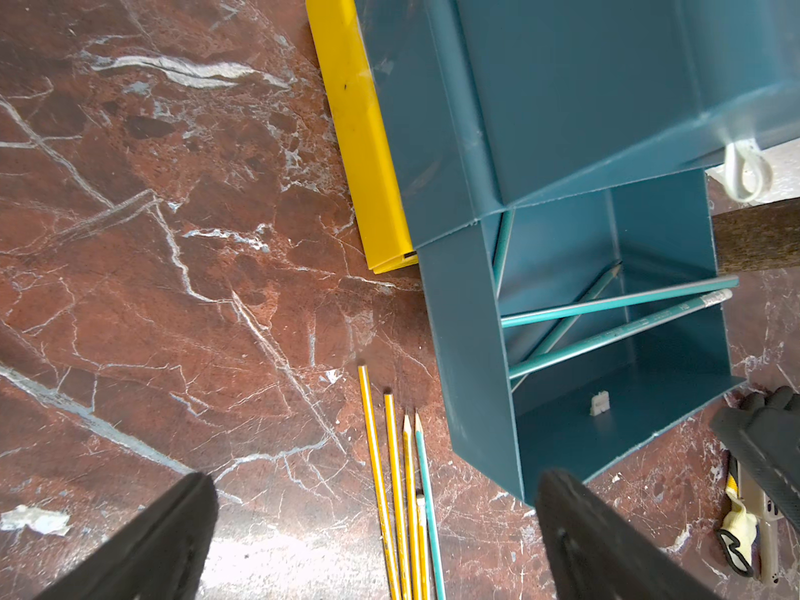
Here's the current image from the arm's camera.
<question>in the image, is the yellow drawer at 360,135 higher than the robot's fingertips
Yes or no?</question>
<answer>yes</answer>
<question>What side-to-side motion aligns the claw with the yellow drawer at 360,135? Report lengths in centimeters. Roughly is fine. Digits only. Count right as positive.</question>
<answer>-1</answer>
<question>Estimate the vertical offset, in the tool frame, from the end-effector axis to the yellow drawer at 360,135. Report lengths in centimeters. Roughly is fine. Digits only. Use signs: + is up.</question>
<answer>8</answer>
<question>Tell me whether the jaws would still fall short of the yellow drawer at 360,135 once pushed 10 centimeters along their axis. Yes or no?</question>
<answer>yes</answer>
